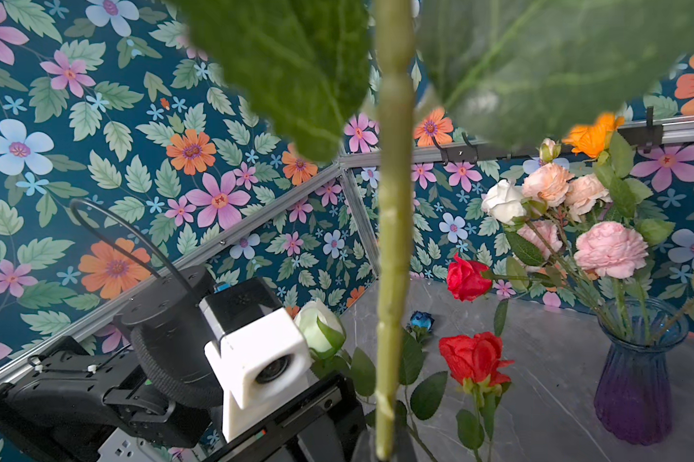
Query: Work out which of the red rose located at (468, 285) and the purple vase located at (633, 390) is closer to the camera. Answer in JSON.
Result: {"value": "red rose"}
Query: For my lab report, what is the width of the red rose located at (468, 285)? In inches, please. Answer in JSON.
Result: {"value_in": 2.2}
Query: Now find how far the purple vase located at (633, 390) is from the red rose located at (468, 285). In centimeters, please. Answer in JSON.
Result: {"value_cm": 31.4}
